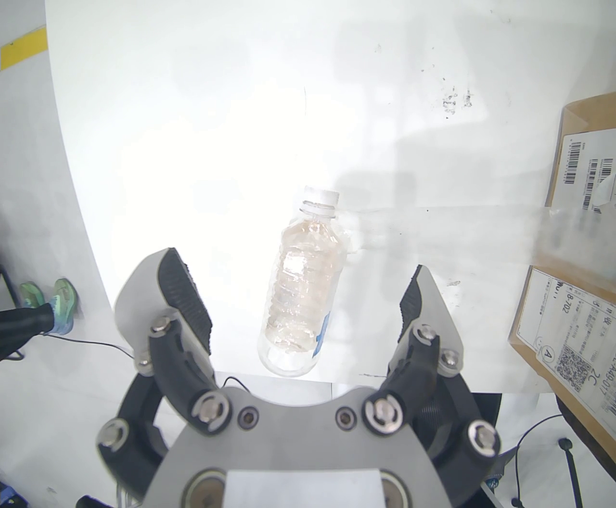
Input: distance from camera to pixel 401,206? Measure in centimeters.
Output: ~21.7 centimeters
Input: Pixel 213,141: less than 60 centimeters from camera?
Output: yep
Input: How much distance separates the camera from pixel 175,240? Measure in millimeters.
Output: ~266 millimeters
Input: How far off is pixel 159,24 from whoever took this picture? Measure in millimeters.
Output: ~194 millimeters
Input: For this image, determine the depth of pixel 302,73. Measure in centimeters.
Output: ~19.4 centimeters
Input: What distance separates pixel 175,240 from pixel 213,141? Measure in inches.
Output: ~4.7 inches
